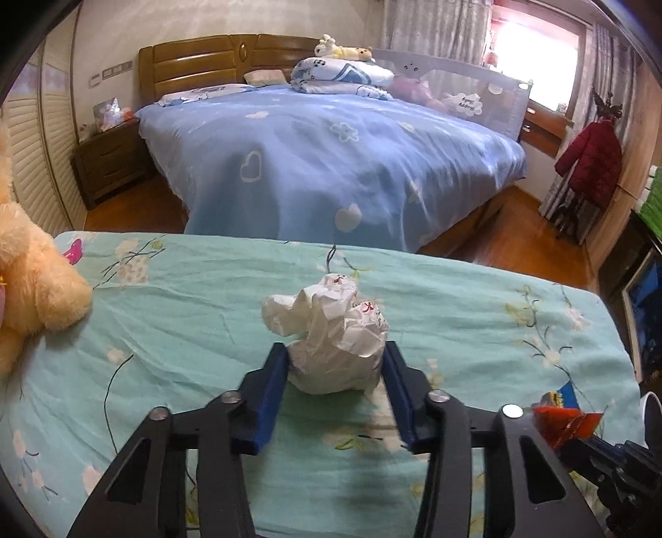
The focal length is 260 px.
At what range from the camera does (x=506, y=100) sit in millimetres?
1014

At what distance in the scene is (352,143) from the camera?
241mm

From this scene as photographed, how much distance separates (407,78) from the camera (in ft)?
4.55

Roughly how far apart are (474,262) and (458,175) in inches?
28.21

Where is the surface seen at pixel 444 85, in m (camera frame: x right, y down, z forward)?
(0.749, -1.367, 1.252)

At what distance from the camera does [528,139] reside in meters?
1.51

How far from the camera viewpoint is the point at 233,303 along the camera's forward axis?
13.1 centimetres

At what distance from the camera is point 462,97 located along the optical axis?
1210 millimetres

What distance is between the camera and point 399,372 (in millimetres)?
89

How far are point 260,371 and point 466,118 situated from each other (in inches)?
73.25

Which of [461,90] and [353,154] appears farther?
[461,90]

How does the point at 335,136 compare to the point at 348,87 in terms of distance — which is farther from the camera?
the point at 348,87

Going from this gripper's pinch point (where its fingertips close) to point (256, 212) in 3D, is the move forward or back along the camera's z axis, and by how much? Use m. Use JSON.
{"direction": "forward", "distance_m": 0.049}

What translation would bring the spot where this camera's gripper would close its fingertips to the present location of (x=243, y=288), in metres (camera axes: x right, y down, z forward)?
(-0.052, -0.032, 0.009)

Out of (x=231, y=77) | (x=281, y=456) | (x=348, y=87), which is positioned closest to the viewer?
(x=281, y=456)

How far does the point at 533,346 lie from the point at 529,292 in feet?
0.18

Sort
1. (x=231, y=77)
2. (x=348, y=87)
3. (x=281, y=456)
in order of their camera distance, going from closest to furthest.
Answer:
1. (x=281, y=456)
2. (x=348, y=87)
3. (x=231, y=77)

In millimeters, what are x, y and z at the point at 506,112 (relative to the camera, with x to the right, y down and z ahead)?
(1060, -1067, 1056)

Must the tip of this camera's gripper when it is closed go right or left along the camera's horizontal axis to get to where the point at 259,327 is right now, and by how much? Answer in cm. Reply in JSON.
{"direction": "left", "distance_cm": 3.8}

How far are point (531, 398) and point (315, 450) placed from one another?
0.12m

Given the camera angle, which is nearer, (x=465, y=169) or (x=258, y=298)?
(x=258, y=298)

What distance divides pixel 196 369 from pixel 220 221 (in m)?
0.13

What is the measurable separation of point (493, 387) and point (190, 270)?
190 mm

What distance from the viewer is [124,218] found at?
0.91 meters

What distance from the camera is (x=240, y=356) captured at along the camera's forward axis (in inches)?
4.39

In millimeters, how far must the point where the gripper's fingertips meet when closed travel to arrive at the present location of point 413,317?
47

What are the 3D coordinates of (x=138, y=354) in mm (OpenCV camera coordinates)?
(-102, 37, 101)
